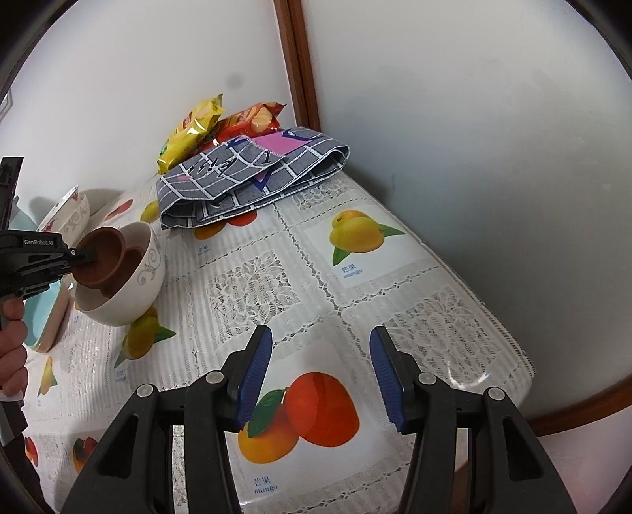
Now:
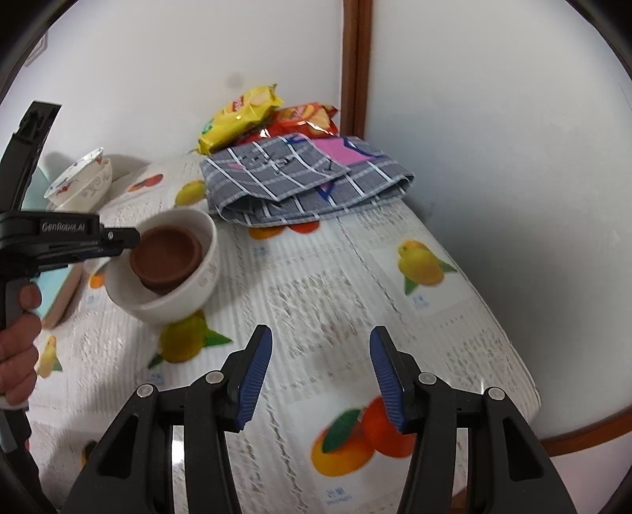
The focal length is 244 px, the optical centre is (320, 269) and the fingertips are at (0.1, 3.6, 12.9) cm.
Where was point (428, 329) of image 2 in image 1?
[360, 298]
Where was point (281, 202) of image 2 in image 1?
[218, 201]
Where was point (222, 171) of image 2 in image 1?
[168, 185]
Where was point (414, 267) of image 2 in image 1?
[347, 236]
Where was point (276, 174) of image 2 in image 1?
[218, 177]
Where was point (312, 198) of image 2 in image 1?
[248, 191]
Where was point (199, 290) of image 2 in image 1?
[140, 288]
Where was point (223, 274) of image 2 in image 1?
[172, 275]
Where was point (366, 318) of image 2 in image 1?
[290, 294]
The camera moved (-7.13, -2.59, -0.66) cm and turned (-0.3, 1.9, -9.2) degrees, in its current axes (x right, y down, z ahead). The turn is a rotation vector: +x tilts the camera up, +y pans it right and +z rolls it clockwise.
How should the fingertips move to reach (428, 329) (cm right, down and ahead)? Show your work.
Match in image 1: (360, 298)
Lens distortion: too large to triangulate
Estimated depth ≈ 19.3 cm
Right of the camera ≈ 9.4 cm
Down from the camera ≈ 5.2 cm
From the fingertips = (right, down, depth) - fingertips = (9.4, 5.2, 19.3) - (0.1, 3.6, 12.9) = (9.3, 1.6, 6.4) cm
Would the fingertips close on that exact spot? no
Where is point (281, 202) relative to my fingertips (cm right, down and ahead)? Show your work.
Match in image 1: (218, 201)
Lens distortion: too large to triangulate
Estimated depth ≈ 27.5 cm
Right of the camera ≈ -4.6 cm
Down from the camera ≈ -7.8 cm
From the fingertips = (right, down, depth) - fingertips = (-4.6, -7.8, 27.5) - (0.1, 3.6, 12.9) = (-4.7, -11.4, 14.6) cm
Would the fingertips close on that exact spot? no
